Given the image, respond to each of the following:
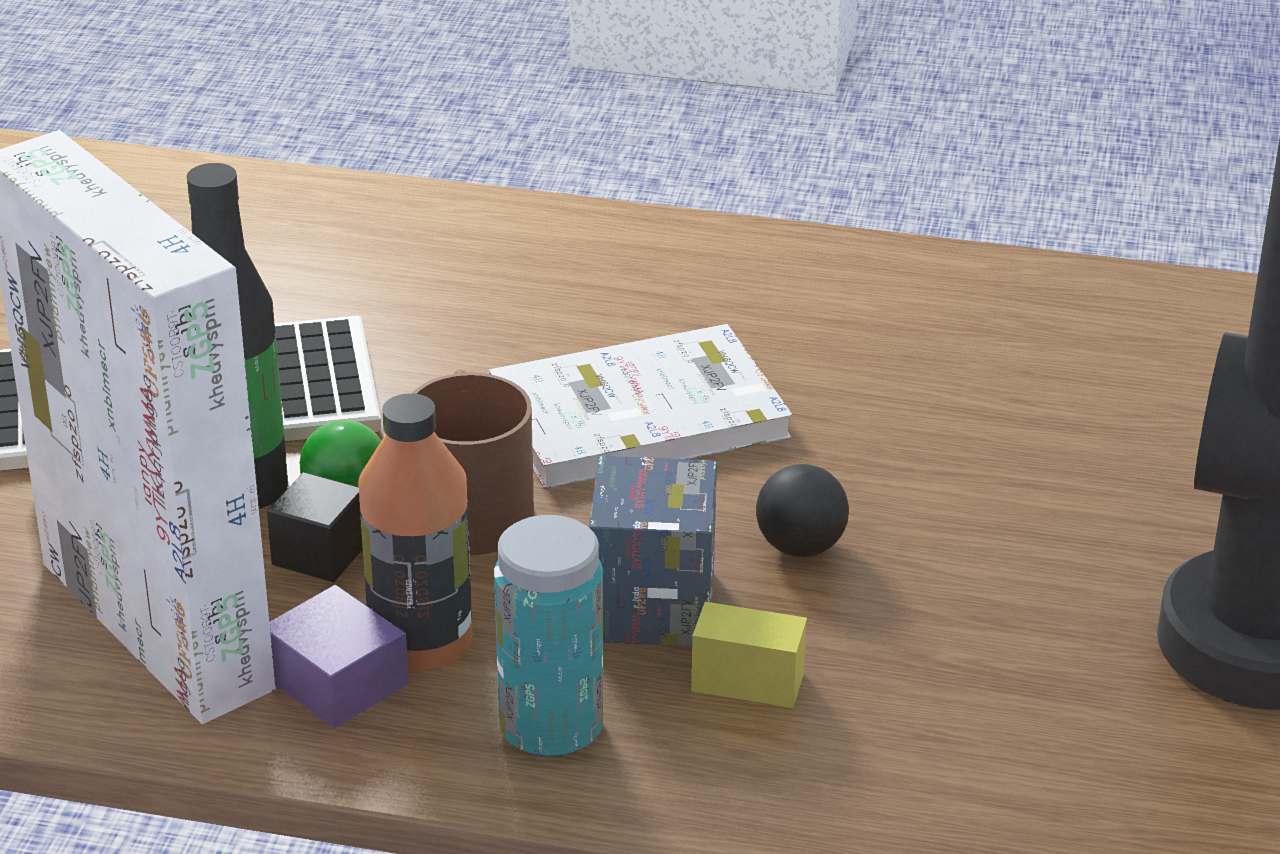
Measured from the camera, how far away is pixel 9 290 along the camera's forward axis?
152.2 cm

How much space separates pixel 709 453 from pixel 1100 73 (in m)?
2.563

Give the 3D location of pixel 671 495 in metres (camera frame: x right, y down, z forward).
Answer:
(0.019, 0.041, 1.566)

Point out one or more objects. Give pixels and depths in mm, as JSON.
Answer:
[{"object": "jar", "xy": [549, 635], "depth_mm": 1447}, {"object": "ball", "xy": [802, 510], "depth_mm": 1623}]

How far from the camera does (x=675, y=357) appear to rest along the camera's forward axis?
181.3 cm

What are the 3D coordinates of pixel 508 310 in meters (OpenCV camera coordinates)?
(-0.095, -0.084, 1.897)

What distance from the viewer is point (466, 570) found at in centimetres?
155.2

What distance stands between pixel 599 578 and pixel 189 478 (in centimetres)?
23.0

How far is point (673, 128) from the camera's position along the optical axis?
13.109ft

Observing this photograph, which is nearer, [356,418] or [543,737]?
[543,737]

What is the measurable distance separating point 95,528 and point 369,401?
275 mm

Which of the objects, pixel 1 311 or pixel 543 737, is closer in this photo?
pixel 543 737

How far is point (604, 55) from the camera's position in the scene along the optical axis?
4.128m

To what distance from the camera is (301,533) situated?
1.622 m

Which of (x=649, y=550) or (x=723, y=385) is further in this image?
(x=723, y=385)

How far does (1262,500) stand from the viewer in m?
1.491

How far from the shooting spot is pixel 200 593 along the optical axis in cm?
147.7

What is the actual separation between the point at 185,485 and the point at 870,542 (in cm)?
46.3
